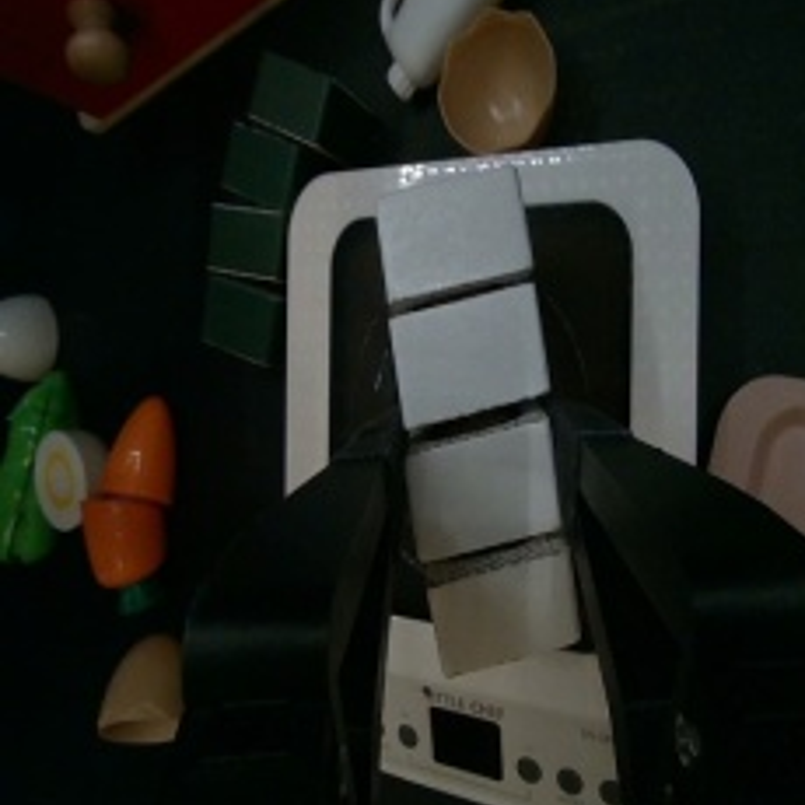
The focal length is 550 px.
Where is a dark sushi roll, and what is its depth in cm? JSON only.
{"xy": [253, 215], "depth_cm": 24.5}
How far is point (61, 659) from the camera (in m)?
0.349
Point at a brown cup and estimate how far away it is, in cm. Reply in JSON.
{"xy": [498, 75], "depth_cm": 21.9}
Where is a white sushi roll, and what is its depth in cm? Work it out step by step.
Pixel: (467, 372)
Endpoints: (398, 375), (540, 337)
Span in the image = √((540 − 398)² + (375 − 337)²) = 147 px
Actual span ≈ 3.4 cm
Distance = focal length × actual span ÷ span in the image = 550 × 3.4 ÷ 147 = 12.7 cm
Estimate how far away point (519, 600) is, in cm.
13.0
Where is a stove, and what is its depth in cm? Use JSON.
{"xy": [337, 337], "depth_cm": 23.1}
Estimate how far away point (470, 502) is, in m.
0.130
